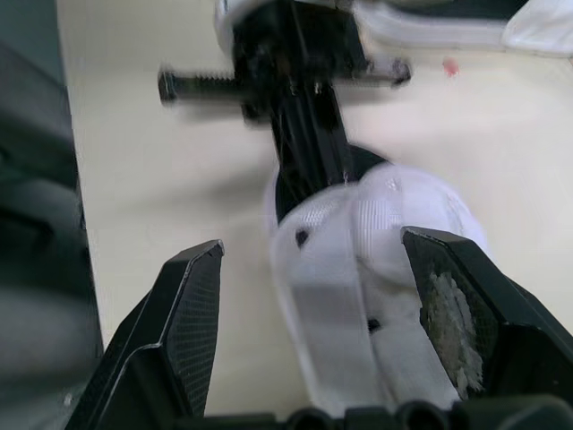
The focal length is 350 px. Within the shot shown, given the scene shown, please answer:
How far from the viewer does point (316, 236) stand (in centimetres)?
11.5

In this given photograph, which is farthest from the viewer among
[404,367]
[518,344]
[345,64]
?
[345,64]

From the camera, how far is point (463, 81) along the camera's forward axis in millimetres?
255

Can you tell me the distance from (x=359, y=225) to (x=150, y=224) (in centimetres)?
10.9

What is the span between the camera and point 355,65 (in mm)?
141

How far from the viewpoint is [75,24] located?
193mm

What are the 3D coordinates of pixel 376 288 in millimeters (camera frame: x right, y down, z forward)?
(26, 21, 105)

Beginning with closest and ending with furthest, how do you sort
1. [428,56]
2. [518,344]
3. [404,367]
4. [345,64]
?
[518,344] → [404,367] → [345,64] → [428,56]

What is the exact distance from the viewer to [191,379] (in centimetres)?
7.0

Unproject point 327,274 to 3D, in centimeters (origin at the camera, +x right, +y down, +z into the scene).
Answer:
(1.2, 1.8, 11.0)

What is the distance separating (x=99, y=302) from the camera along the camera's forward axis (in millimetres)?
156

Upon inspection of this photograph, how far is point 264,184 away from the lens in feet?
0.612

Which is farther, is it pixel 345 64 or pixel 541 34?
pixel 541 34

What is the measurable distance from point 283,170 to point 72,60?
13.4 centimetres

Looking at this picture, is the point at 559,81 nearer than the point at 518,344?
No

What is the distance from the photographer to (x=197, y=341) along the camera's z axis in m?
0.075

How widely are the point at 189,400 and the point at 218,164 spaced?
135 millimetres

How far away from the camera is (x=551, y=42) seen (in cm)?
28.3

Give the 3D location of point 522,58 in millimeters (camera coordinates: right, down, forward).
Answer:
(194, -132, 285)

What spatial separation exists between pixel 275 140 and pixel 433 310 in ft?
0.347

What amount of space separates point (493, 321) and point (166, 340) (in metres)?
0.059

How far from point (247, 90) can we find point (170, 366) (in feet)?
0.424

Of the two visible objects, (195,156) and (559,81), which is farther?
(559,81)
